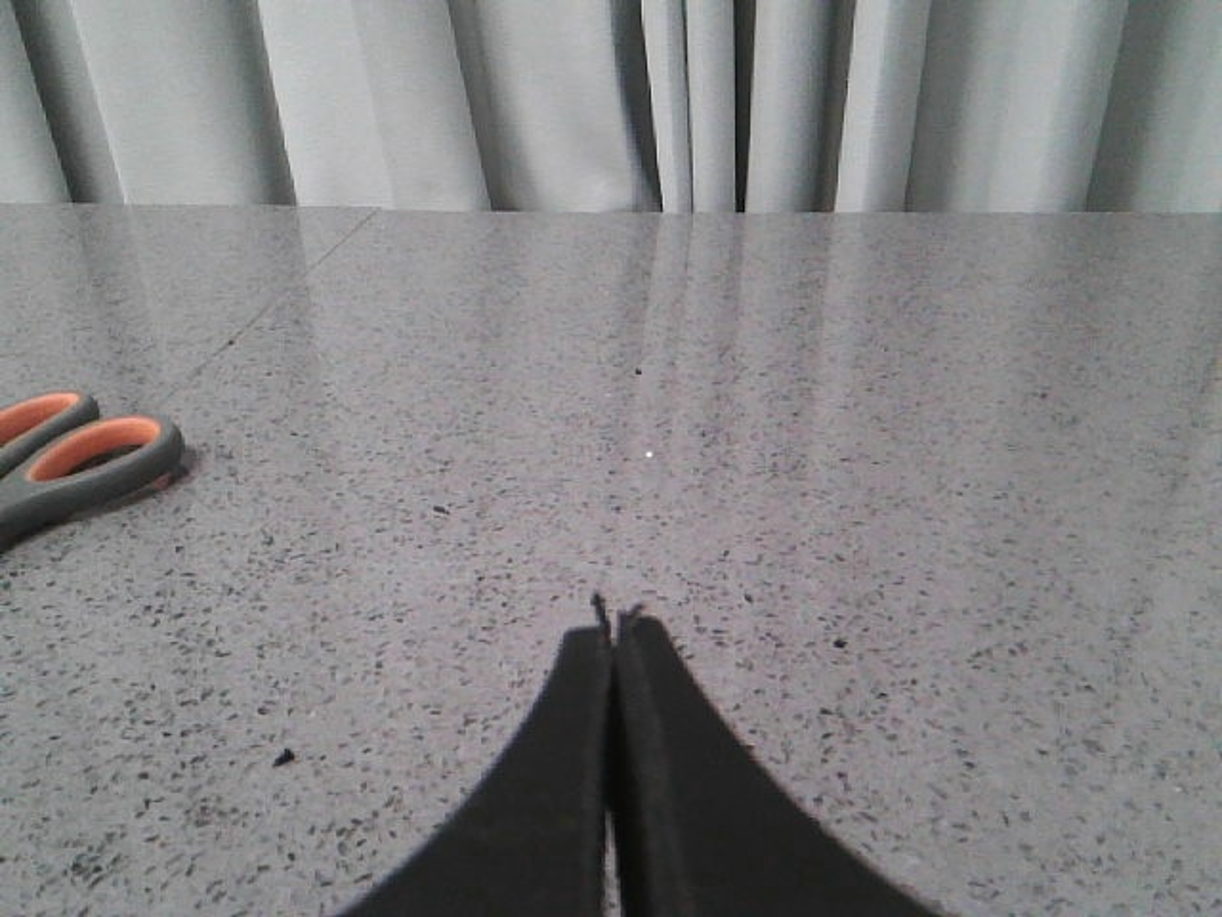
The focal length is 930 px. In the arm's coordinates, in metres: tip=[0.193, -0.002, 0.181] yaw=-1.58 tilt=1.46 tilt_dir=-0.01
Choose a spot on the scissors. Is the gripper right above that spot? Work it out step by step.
Scissors: pixel (69, 459)
Where the gripper would land: below the image
Error right in the image: about -0.178 m
Error up in the image: about 0.182 m
Image right, in the arm's axes = (cos(yaw), sin(yaw)) = (cos(-1.58), sin(-1.58)) = (-0.009, -1.000)
Image up, in the arm's axes = (-sin(yaw), cos(yaw)) = (1.000, -0.009)
Move = error right * image right + error up * image up = -0.178 * (-0.009, -1.000) + 0.182 * (1.000, -0.009) = (0.184, 0.176) m
Target = tip + move = (0.193, -0.002) + (0.184, 0.176) = (0.377, 0.174) m
Length of the move = sqrt(0.184^2 + 0.176^2) = 0.255 m
Lined up (within 0.02 m)? 0.255 >= 0.02, so no
